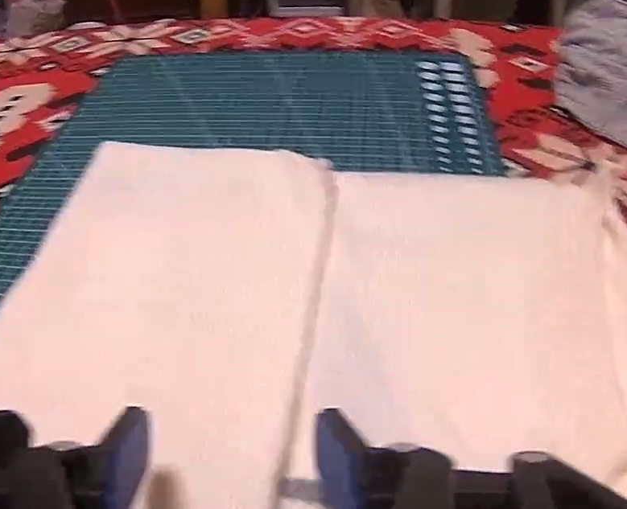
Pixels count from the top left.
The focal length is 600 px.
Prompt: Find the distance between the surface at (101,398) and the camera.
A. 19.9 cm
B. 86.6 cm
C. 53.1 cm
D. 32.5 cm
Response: A.

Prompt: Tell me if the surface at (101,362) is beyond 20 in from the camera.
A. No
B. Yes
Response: A.

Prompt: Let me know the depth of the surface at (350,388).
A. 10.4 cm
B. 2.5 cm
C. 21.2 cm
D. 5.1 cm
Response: C.

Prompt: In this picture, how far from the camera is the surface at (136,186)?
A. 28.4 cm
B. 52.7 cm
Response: A.

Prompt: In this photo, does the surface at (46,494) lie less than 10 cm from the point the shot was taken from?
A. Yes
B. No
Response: A.

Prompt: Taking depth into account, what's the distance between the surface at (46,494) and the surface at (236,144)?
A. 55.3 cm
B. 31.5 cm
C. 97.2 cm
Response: B.

